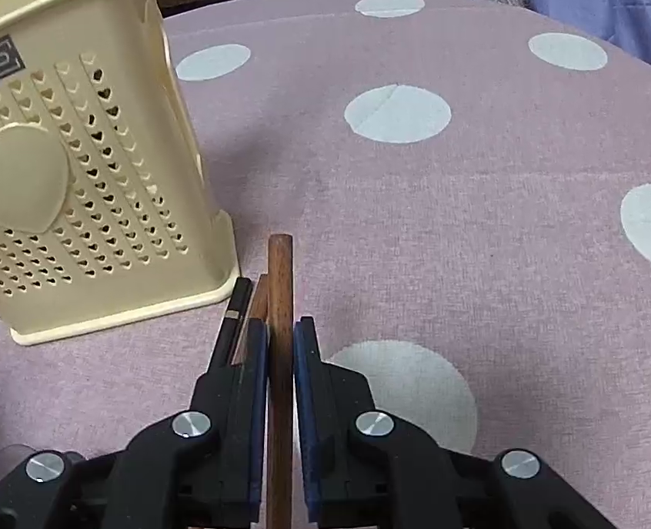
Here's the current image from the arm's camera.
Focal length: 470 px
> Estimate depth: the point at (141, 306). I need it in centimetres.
Its depth is about 21.6 centimetres.
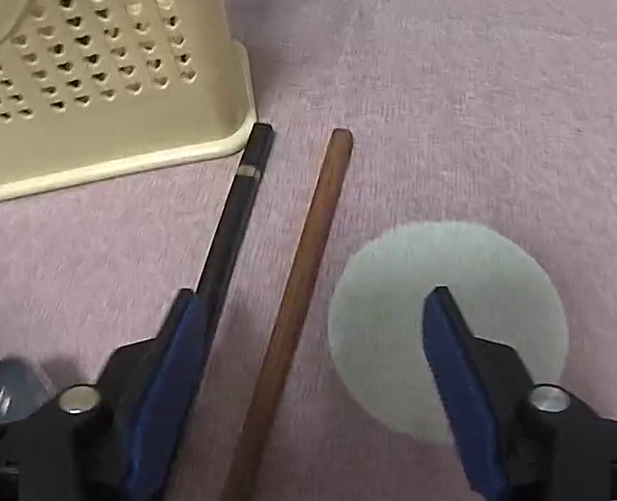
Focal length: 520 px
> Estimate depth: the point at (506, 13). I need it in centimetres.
Its depth is about 20.6 centimetres.
